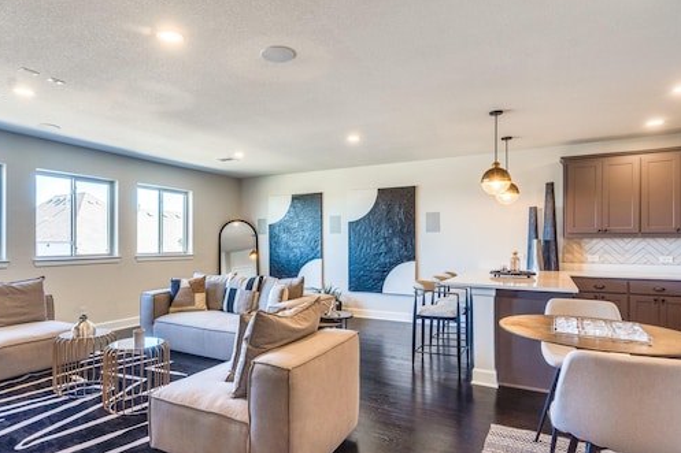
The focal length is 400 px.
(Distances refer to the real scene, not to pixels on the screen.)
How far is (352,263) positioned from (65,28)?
5356mm

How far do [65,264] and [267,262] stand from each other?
362 centimetres

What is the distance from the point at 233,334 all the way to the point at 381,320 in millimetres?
3144

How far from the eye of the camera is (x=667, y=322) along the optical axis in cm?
454

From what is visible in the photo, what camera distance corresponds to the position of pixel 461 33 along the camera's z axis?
8.54 feet

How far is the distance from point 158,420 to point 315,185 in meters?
5.62

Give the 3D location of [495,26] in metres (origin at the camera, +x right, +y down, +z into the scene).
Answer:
(0.92, -1.20, 2.53)

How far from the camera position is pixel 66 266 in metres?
5.06

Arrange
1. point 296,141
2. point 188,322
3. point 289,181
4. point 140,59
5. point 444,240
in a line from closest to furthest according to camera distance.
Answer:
point 140,59, point 188,322, point 296,141, point 444,240, point 289,181

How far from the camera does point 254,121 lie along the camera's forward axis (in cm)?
431

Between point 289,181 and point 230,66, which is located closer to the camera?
point 230,66

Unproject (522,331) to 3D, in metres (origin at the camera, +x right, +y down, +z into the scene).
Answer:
(0.92, 0.54, 2.08)

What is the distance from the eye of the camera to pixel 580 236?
17.8ft

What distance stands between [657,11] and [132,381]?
15.3ft

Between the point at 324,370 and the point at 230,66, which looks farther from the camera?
the point at 230,66

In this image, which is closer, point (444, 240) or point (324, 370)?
point (324, 370)

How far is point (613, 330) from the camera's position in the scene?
7.06 feet

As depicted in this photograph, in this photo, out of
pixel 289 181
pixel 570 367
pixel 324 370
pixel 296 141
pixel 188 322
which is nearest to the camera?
pixel 570 367

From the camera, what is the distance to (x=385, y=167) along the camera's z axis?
22.6ft

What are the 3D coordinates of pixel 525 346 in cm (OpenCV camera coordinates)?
(163, 107, 363)

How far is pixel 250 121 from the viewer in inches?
169

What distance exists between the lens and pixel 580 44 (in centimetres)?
279

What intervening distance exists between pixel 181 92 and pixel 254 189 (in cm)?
464
